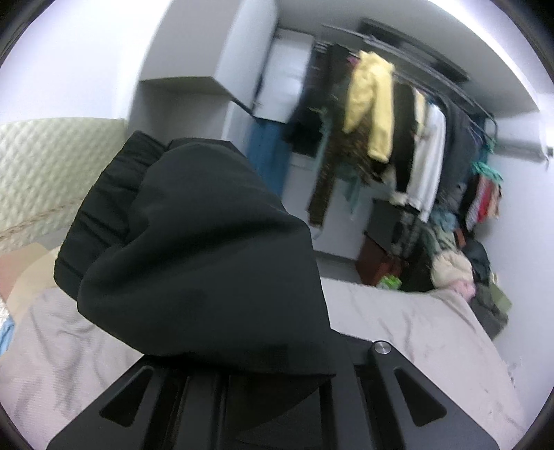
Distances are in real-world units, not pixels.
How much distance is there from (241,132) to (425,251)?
6.025ft

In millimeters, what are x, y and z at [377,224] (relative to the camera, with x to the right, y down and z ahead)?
(1045, -81, 1930)

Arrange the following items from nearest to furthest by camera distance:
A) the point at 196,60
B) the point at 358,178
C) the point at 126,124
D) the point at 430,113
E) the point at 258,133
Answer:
1. the point at 196,60
2. the point at 126,124
3. the point at 430,113
4. the point at 358,178
5. the point at 258,133

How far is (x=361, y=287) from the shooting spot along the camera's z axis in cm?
80.8

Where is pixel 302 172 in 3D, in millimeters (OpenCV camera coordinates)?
(295, -597, 2048)

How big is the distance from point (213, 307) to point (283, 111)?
2003 mm

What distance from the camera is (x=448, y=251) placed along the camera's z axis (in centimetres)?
137.9

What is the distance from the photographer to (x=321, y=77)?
3.400ft

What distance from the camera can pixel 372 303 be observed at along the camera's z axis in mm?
713

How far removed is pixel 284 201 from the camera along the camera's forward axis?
2.17 m

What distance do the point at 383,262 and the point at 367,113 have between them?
4.206 feet

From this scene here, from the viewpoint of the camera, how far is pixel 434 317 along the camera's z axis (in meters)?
0.65

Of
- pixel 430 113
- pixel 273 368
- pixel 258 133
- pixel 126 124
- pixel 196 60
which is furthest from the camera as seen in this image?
pixel 258 133

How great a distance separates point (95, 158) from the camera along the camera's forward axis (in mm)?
664

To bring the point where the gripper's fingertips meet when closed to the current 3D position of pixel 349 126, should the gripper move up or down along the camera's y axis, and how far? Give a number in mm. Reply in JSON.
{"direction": "up", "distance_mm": 623}

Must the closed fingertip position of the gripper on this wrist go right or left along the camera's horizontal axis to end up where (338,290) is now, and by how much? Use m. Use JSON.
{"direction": "right", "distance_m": 0.252}

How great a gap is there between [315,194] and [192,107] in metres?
0.99

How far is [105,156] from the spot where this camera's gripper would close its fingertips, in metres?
1.06

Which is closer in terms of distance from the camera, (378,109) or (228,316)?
(228,316)

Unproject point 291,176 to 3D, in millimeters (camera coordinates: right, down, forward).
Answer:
(186, -562, 2073)

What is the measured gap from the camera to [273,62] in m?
1.54

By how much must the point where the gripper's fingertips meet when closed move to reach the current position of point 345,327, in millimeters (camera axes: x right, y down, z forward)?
(223, 254, 446)

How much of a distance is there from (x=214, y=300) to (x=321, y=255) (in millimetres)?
2386

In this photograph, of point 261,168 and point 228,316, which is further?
point 261,168

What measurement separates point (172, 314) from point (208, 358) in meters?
0.02

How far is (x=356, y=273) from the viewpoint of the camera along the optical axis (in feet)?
7.15
